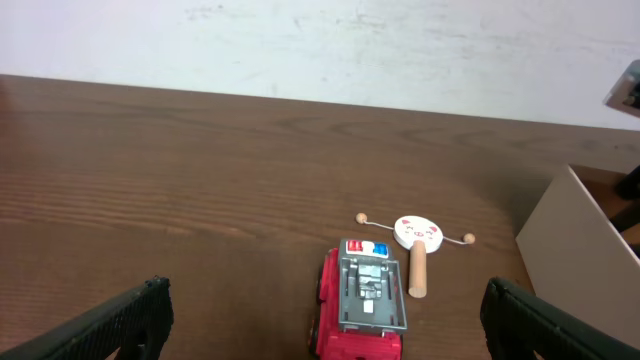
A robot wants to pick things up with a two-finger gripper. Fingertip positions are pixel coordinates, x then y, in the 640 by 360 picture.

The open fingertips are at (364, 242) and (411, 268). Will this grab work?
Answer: No

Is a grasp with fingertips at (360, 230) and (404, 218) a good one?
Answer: No

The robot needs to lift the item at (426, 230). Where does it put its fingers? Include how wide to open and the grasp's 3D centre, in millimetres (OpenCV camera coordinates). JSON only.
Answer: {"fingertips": [[396, 250], [446, 235]], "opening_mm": 66, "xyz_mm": [103, 64, 336]}

